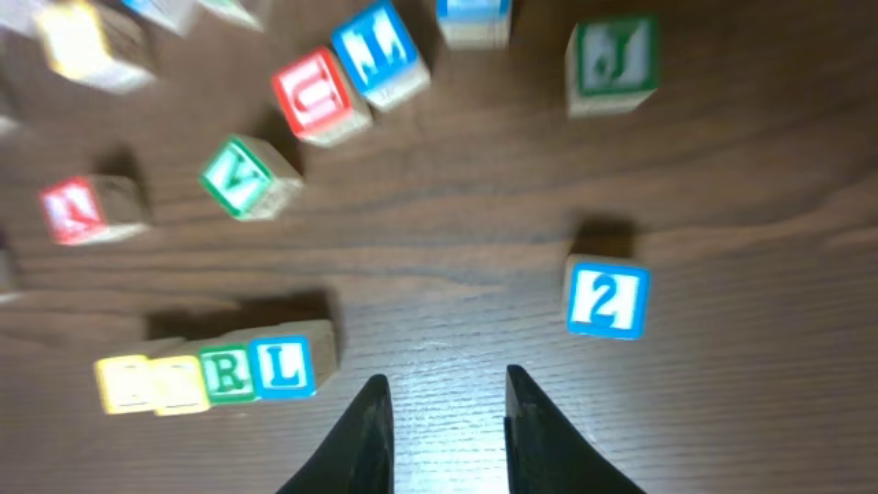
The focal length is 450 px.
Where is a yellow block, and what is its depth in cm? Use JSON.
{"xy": [179, 382], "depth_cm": 22.5}
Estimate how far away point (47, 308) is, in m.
0.273
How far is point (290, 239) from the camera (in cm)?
23.9
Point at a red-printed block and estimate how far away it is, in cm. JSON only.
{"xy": [74, 218], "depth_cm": 22.7}
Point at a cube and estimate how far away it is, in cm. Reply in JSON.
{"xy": [327, 114], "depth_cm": 19.7}
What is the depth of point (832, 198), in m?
0.190
